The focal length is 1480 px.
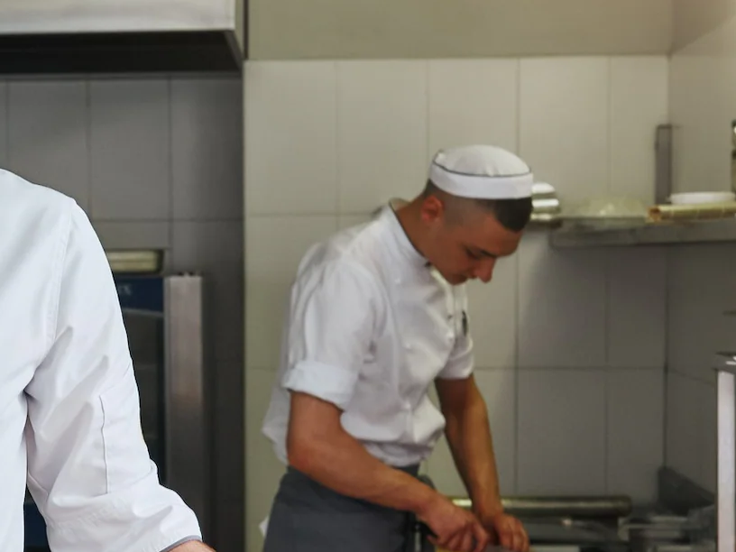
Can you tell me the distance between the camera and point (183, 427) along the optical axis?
3880 mm

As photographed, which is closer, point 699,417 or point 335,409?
point 335,409

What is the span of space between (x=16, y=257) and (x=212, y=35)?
239cm

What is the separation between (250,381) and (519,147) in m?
0.99

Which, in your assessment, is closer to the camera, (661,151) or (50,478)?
(50,478)

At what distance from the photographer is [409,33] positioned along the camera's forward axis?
13.8 ft

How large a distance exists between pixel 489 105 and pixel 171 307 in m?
1.07

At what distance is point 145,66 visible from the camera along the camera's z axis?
4084 millimetres

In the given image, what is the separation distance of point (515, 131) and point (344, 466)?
1411 millimetres

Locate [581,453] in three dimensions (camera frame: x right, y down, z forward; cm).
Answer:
(60, 50, 429)

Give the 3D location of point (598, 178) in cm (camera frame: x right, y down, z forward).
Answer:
(63, -27, 426)

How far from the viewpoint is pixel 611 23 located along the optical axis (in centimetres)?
423

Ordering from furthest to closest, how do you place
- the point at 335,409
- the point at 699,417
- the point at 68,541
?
the point at 699,417 → the point at 335,409 → the point at 68,541

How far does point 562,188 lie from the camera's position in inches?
167

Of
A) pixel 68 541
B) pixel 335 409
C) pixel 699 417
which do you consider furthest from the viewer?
pixel 699 417

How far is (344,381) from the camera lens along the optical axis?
322cm

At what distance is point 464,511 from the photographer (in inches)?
130

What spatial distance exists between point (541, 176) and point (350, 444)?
1.32 m

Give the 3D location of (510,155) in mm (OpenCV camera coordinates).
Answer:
(302, -259, 3314)

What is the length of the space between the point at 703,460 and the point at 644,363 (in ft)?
1.62

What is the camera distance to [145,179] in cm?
430

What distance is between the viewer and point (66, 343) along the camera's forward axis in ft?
4.41

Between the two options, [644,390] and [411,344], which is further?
[644,390]
